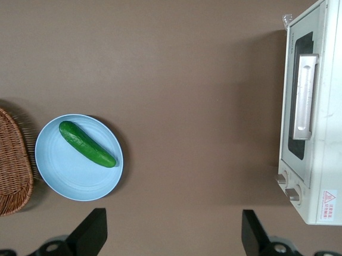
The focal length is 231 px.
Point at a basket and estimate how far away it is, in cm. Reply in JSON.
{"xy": [12, 166], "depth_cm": 58.4}
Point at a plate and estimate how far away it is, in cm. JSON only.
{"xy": [65, 172], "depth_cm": 58.7}
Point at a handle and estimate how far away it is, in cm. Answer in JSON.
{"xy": [304, 95], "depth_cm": 35.2}
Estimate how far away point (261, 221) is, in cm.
60.3
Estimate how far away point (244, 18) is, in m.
0.51
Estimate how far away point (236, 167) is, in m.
0.58
